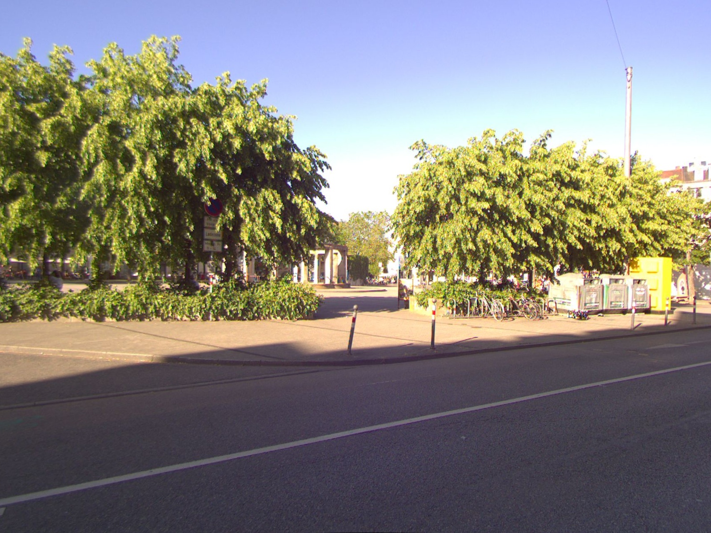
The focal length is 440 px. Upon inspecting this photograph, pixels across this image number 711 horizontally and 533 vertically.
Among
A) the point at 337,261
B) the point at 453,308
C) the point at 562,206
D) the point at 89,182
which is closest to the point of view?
the point at 89,182

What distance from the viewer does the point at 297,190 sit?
1465cm

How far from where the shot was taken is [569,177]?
17.6m

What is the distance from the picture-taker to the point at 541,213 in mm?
16366

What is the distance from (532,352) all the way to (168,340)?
7736 mm

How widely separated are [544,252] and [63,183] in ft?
58.9

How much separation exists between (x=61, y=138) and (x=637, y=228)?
72.0 feet

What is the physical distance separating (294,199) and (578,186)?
1163cm

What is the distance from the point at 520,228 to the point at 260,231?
945 centimetres

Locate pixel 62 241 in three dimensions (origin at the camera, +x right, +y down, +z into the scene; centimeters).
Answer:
(-851, -69, 1312)

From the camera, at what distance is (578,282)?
16.6 m

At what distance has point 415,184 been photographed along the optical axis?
16.8m

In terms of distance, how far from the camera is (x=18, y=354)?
8.40 meters

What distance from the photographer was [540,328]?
1250 cm

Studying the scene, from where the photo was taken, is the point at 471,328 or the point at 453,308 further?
the point at 453,308

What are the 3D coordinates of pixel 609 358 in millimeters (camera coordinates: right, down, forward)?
(4772, 1662, 7991)

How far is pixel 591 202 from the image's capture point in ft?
60.3

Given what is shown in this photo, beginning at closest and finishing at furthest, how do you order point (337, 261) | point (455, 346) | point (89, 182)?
point (455, 346) < point (89, 182) < point (337, 261)

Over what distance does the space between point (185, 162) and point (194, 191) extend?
1.02 metres

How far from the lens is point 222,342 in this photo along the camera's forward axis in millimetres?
9432

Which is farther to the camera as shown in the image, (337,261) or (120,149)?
(337,261)

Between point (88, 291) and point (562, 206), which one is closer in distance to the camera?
point (88, 291)

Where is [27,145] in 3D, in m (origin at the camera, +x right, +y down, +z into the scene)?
(-8.71, -3.08, 12.04)
